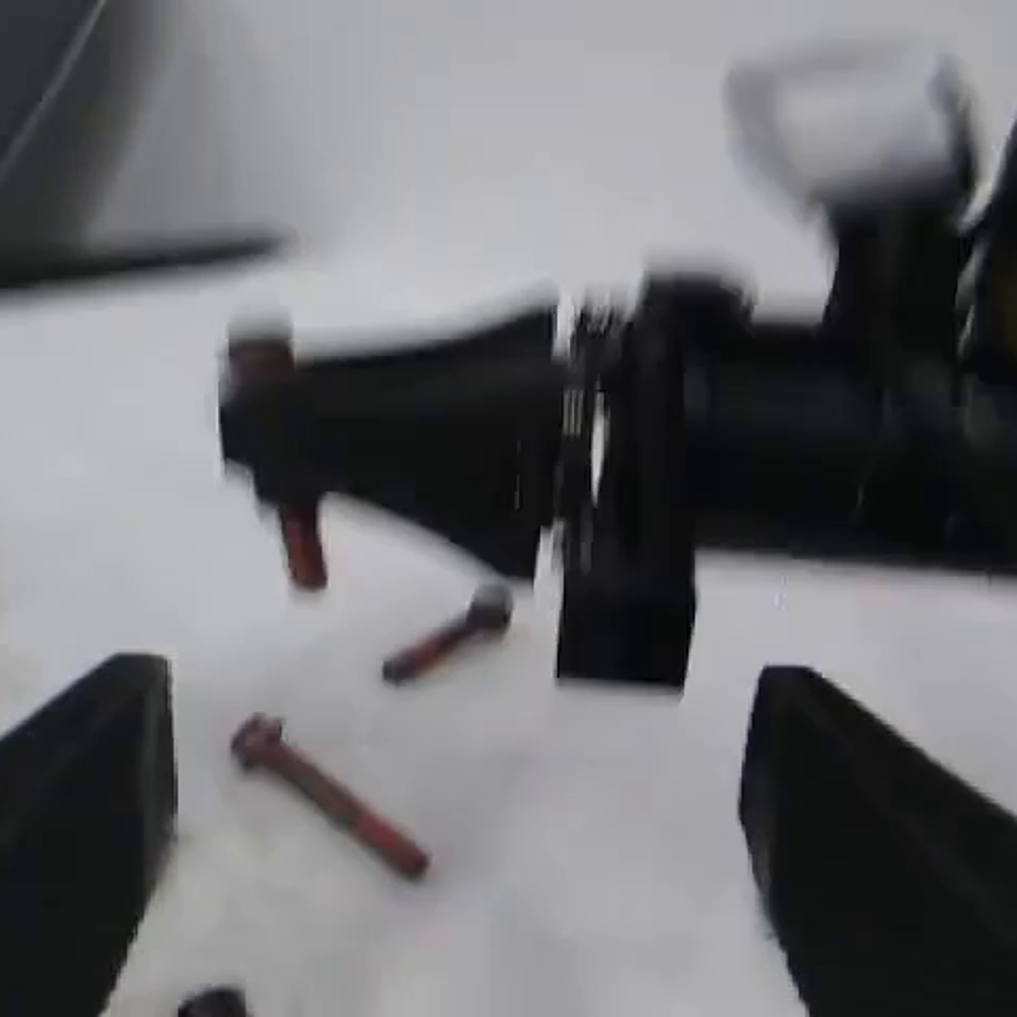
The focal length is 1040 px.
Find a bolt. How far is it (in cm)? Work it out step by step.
Position in the image: (259, 742)
Edges: (241, 726), (409, 878)
Apparent size = √((409 - 241)² + (878 - 726)²) = 227 px
Real size ≈ 7.2 cm
Distance = focal length × real size / apparent size = 1040 × 7.2 / 227 = 33.0 cm
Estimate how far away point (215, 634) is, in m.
0.384
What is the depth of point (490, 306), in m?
0.739
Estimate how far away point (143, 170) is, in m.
0.877
